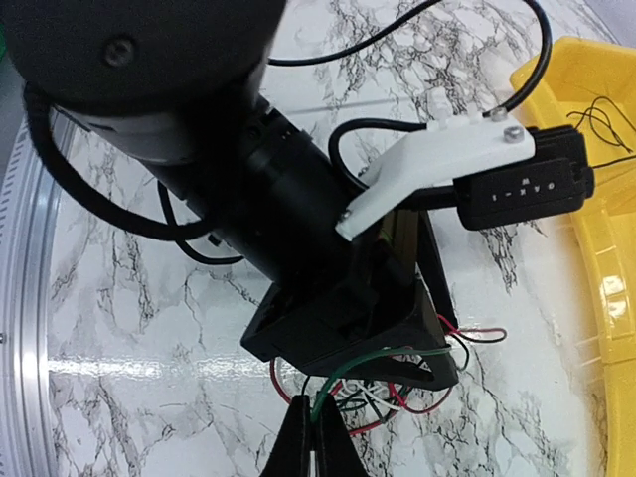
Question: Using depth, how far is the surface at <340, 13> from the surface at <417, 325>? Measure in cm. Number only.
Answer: 34.1

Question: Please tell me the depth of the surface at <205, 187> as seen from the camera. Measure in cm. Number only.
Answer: 11.8

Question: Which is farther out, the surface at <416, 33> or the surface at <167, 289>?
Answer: surface at <416, 33>

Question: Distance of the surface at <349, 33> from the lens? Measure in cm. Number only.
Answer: 30.6

